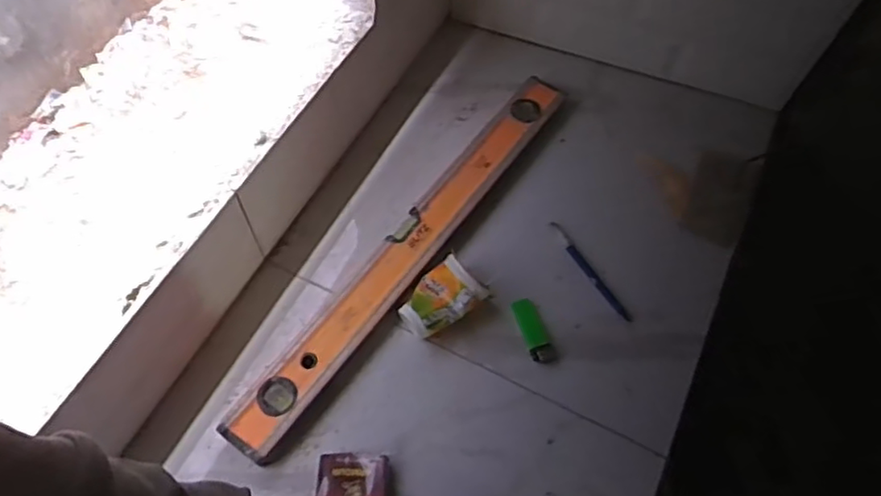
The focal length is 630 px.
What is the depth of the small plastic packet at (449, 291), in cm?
71.4
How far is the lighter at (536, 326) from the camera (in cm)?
72.3
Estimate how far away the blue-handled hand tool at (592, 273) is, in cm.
75.9
